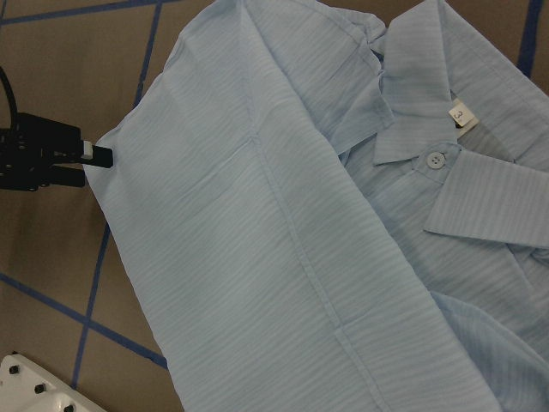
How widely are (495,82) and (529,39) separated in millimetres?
40

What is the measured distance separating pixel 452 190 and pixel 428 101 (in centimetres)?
7.0

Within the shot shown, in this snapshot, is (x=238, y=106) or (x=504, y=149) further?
(x=238, y=106)

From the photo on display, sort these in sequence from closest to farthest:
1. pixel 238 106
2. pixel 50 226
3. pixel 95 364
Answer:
1. pixel 238 106
2. pixel 95 364
3. pixel 50 226

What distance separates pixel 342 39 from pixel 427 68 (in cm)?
8.2

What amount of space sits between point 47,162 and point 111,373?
0.231 meters

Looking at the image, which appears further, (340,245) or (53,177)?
(53,177)

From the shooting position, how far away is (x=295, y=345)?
32.6 centimetres

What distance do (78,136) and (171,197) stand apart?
0.356 feet

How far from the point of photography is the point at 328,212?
12.98 inches

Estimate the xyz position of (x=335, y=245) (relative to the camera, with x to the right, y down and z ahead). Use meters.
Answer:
(0.049, 0.033, 0.323)

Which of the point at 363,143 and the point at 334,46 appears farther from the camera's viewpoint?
the point at 334,46

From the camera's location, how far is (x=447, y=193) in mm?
286

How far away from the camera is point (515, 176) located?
0.266 meters

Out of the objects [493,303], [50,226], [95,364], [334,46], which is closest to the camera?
[493,303]

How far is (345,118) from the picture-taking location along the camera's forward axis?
13.14 inches

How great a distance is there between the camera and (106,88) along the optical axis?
1.625 ft

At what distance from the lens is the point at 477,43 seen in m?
0.284

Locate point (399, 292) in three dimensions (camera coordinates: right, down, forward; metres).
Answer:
(0.090, 0.064, 0.289)

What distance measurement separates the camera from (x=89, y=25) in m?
0.531

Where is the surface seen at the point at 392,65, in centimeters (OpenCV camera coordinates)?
(9.4, -11.2, 31.9)

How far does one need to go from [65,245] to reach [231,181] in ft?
0.838

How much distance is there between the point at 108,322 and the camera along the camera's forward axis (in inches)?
17.28
